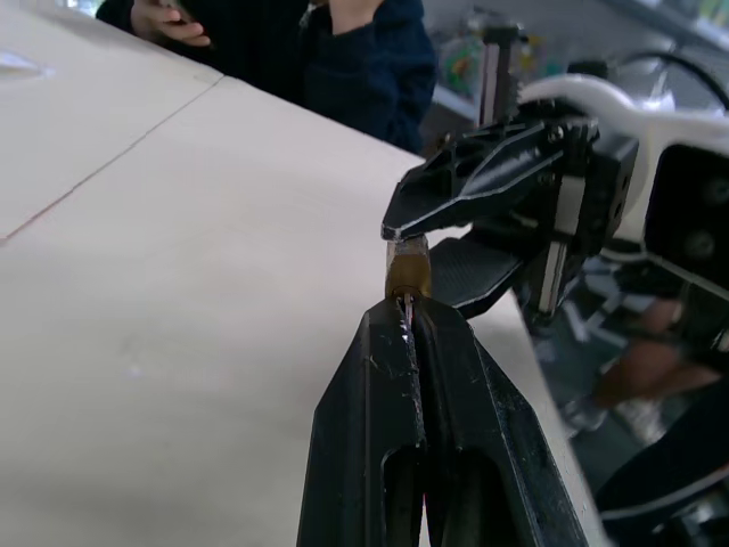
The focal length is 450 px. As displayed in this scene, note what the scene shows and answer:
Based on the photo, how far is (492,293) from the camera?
14.3 cm

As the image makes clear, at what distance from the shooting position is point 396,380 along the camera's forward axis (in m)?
0.066

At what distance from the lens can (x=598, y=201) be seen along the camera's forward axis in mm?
139

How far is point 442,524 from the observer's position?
0.202ft

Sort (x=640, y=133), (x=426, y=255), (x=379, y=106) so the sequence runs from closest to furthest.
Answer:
1. (x=426, y=255)
2. (x=640, y=133)
3. (x=379, y=106)

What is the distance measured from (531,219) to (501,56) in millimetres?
55

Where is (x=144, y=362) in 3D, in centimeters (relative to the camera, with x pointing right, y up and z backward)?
(-10.8, -4.4, -22.2)

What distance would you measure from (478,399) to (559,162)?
0.101 metres

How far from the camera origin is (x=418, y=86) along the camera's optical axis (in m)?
0.758

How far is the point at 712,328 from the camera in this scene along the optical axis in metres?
0.199

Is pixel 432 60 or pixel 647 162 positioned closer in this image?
pixel 647 162

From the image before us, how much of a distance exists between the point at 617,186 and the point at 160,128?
1.327 ft

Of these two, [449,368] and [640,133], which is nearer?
[449,368]

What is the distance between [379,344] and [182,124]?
44.1 cm

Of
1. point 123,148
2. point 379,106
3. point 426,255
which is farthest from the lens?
point 379,106

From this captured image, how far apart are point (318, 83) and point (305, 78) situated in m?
0.020

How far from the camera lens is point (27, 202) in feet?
0.903

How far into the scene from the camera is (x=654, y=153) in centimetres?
14.3

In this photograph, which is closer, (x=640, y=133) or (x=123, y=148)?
(x=640, y=133)

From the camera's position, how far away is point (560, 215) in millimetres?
149

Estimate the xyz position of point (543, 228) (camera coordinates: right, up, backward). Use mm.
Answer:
(63, 16, -156)

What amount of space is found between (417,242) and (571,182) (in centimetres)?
7.0

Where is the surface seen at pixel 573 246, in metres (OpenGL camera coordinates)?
(0.072, 0.010, -0.152)
